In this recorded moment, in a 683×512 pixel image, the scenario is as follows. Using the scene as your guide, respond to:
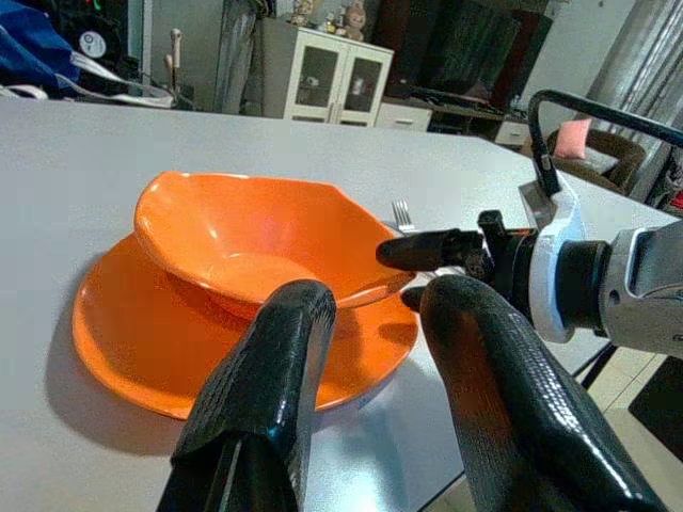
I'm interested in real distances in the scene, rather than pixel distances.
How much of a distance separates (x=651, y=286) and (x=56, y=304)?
314 millimetres

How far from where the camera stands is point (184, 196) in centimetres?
31.5

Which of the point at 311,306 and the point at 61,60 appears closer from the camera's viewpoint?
the point at 311,306

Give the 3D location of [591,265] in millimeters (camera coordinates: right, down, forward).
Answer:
(122, 5, 215)

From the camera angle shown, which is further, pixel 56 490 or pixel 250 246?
pixel 250 246

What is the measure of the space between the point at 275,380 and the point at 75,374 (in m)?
0.205

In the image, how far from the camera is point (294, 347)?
6.8cm

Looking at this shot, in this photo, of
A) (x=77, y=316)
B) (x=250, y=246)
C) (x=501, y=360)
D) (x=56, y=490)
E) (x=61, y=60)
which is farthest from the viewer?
(x=61, y=60)

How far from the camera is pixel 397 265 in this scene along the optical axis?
0.910ft

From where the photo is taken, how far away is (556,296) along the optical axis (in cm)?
22.1

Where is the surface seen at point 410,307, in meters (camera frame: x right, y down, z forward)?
(0.044, 0.036, 0.295)

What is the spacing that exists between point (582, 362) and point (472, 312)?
1.075ft

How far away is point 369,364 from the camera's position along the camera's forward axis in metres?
0.266

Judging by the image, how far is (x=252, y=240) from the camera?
0.343 metres

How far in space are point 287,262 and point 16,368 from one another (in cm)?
18.1

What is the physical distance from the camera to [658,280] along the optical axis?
19.3 cm

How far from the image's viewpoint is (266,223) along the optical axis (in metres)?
0.348

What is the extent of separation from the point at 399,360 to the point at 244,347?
0.213 meters

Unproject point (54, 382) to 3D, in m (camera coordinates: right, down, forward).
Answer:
(-0.142, 0.062, 0.212)

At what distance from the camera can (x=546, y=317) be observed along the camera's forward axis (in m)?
0.217

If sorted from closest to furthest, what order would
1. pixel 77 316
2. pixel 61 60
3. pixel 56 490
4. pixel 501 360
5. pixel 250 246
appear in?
pixel 501 360 → pixel 56 490 → pixel 77 316 → pixel 250 246 → pixel 61 60

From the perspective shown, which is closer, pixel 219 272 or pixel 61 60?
pixel 219 272
